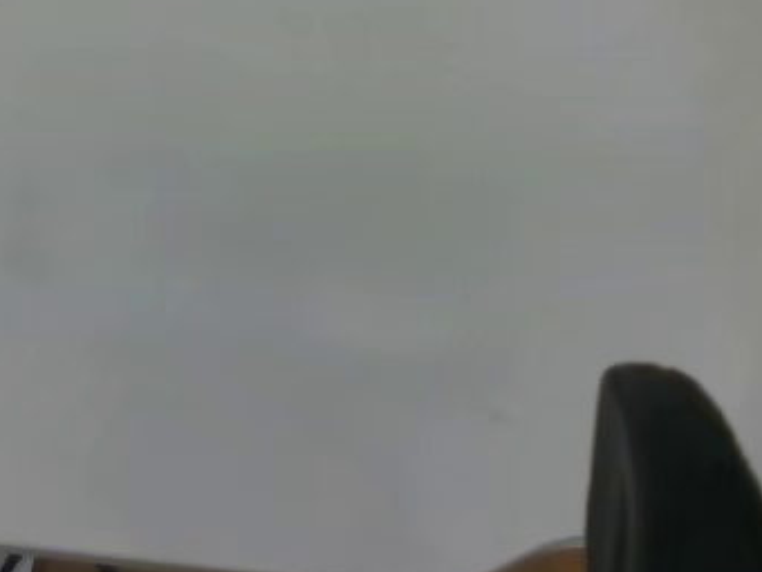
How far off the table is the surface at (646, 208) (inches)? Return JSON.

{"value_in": 0.0}

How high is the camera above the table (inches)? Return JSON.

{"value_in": 18.5}

